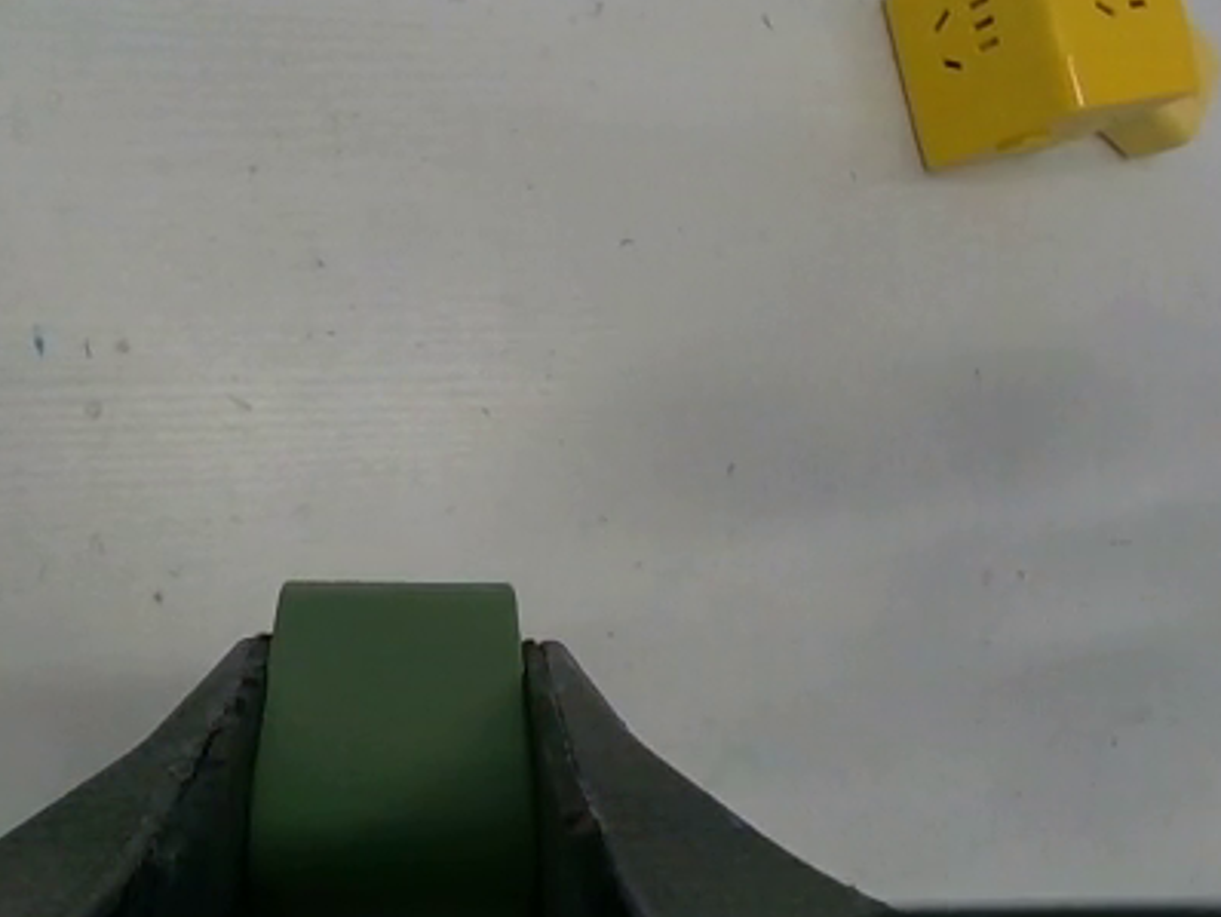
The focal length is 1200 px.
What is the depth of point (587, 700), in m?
0.12
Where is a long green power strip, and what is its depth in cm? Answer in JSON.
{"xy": [391, 783], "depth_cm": 11.6}
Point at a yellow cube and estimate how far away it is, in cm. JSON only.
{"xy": [1047, 35], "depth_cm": 32.9}
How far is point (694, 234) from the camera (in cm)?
34.3
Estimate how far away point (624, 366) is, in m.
0.33
